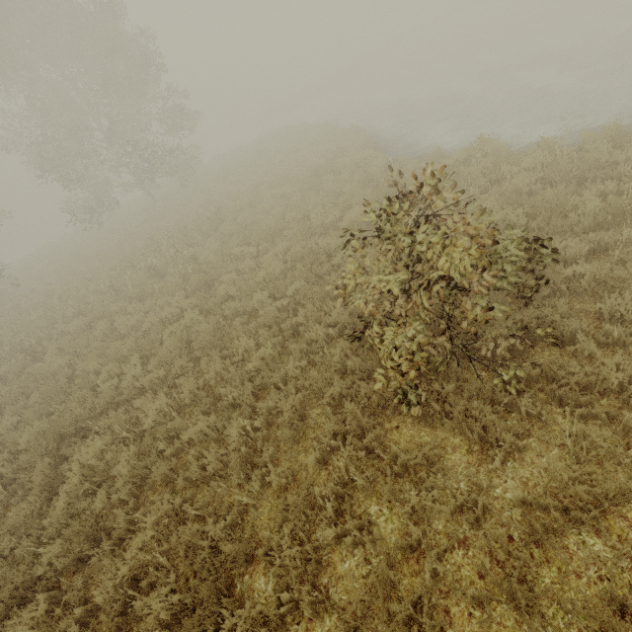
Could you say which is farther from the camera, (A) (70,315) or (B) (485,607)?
(A) (70,315)

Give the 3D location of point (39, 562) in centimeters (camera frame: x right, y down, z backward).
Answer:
(-425, 379, -487)

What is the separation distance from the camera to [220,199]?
1702 centimetres

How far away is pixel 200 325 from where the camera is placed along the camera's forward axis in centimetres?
747

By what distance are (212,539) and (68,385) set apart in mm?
7336

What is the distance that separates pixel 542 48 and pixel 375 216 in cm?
2280

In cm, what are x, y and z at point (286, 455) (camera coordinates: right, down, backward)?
(-44, 209, -473)

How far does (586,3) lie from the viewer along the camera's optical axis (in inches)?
891

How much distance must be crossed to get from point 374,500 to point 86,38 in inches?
1019

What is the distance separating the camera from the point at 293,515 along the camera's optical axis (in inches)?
149

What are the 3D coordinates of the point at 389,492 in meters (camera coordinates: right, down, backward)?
(0.84, 2.01, -3.60)

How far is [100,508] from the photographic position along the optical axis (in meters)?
5.08

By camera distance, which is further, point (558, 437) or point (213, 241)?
point (213, 241)

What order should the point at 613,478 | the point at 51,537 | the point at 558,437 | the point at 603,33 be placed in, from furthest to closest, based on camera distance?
the point at 603,33 → the point at 51,537 → the point at 558,437 → the point at 613,478

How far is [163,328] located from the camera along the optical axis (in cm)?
843

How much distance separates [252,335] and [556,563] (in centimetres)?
542

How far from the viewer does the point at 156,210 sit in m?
21.3

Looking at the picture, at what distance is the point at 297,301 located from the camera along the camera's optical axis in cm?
748

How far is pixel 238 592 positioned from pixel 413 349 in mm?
3501

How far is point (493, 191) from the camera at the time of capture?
752cm

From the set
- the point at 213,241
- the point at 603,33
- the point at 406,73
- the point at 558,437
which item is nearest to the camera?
the point at 558,437

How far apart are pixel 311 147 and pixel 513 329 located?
16.9 m

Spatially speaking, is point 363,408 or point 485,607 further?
point 363,408
